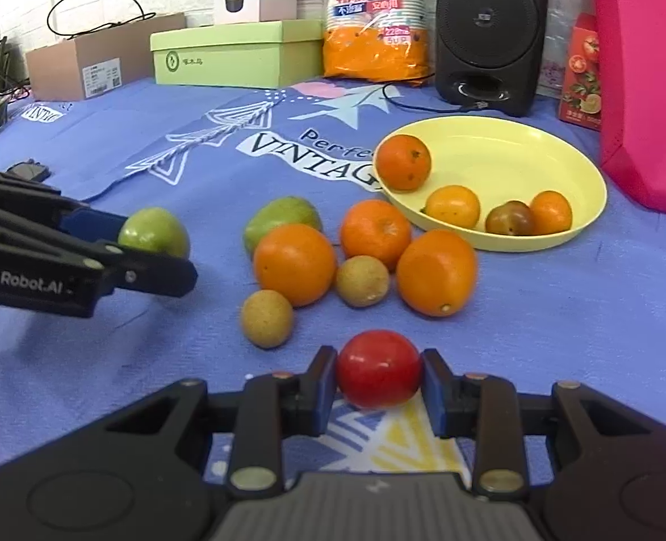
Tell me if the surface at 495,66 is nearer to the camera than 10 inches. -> no
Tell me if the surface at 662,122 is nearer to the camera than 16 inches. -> yes
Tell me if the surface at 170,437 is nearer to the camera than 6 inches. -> yes
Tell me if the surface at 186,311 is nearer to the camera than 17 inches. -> yes
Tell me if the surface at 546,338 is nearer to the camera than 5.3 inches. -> no
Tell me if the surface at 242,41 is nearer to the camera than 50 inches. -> yes
